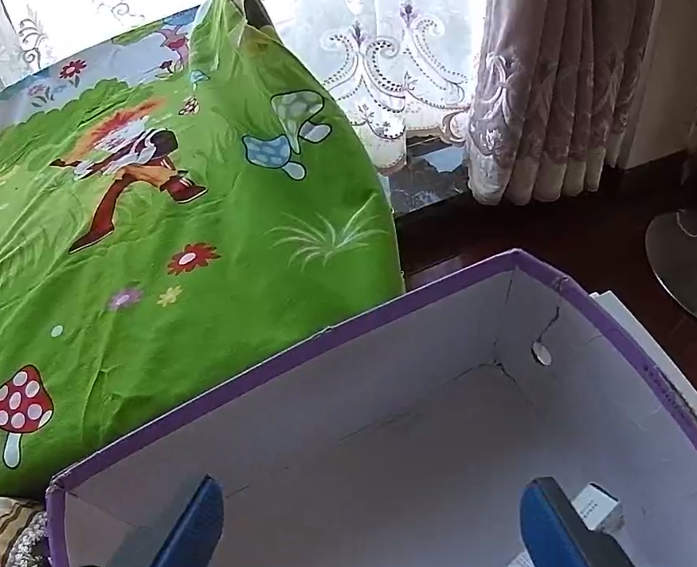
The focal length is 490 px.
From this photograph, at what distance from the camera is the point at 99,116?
20.92 inches

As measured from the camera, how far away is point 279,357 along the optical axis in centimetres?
24.5

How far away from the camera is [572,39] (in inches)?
30.56

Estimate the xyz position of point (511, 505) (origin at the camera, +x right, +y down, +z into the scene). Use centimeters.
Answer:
(10.3, 13.7, 27.4)

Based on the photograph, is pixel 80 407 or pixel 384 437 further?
pixel 384 437

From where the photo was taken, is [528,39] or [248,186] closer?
[248,186]

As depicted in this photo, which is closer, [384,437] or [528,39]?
[384,437]

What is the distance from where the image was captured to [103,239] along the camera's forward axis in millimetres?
352

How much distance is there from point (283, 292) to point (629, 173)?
123.2cm

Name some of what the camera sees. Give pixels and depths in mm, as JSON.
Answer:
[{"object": "purple storage box", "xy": [291, 357], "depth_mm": 247}]

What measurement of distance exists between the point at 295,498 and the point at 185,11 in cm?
68.4

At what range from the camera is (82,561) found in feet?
0.638

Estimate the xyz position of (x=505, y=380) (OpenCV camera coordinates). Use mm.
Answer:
(112, 68, 333)

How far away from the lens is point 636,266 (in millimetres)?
1037

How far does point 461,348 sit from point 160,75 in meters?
0.504

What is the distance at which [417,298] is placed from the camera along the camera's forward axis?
262mm

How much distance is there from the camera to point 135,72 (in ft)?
1.879

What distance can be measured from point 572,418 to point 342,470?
0.511ft
